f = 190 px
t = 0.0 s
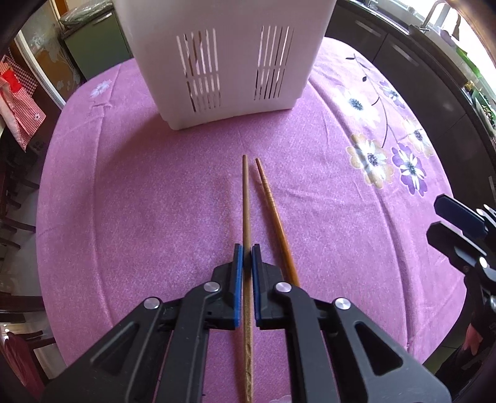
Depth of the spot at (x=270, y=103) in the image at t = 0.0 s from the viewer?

Maybe 0.160 m.

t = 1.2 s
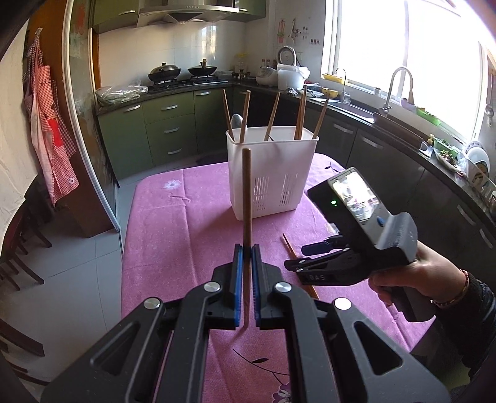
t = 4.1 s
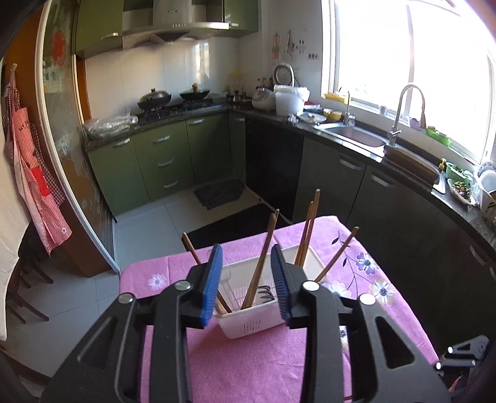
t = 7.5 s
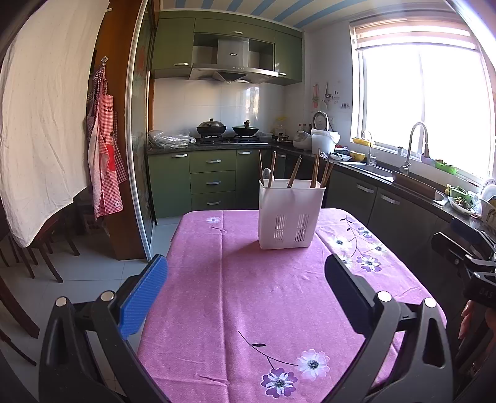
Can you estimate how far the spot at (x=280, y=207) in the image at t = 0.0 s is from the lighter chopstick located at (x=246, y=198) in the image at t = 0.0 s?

Around 0.027 m.

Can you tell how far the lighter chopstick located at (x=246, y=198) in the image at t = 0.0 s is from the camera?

Around 0.139 m.

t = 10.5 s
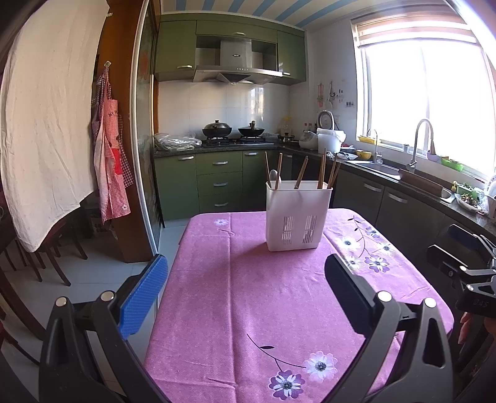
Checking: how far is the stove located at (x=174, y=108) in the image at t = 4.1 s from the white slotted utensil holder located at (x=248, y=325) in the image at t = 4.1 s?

About 1.791 m, straight-line.

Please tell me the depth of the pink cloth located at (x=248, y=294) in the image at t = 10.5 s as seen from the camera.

It's roughly 0.322 m from the lens.

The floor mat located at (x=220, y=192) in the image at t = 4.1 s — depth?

About 1.833 m from the camera.

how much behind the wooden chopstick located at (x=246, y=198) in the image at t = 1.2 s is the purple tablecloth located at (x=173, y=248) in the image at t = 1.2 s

Something like 0.184 m.

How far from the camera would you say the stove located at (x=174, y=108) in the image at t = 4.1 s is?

Maybe 1.523 m.

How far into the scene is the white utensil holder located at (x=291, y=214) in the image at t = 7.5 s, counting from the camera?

Looks like 0.407 m.

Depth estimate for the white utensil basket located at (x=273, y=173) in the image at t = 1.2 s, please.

About 0.300 m from the camera.

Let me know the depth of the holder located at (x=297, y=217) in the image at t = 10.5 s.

I'd estimate 0.404 m.

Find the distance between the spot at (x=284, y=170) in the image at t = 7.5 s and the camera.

1.787 m, roughly.

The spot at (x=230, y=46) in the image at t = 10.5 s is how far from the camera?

Approximately 1.557 m.

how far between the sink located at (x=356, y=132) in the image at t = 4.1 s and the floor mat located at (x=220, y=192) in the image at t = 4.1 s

Approximately 1.305 m.

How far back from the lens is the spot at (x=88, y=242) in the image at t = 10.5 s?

Around 1.494 m.

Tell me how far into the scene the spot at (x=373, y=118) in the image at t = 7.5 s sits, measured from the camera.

That's 1.387 m.

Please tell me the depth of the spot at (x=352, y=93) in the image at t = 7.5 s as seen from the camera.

1.413 m or so.

